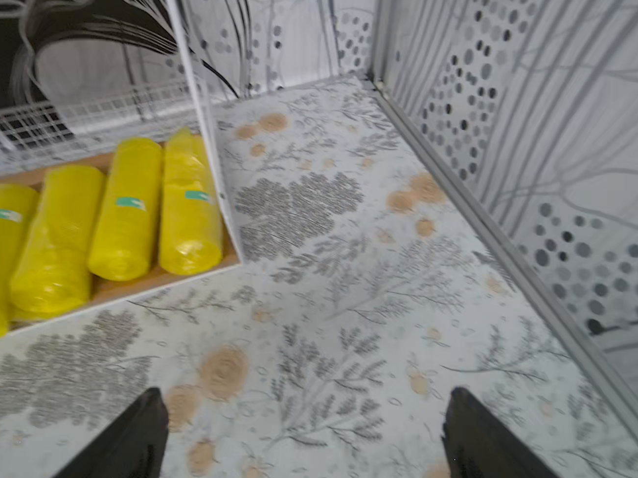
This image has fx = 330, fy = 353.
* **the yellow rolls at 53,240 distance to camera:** 26.8 cm
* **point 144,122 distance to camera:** 43.9 cm
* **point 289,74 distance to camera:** 49.6 cm
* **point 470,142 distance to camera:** 41.4 cm
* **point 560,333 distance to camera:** 31.3 cm
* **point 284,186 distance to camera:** 37.7 cm
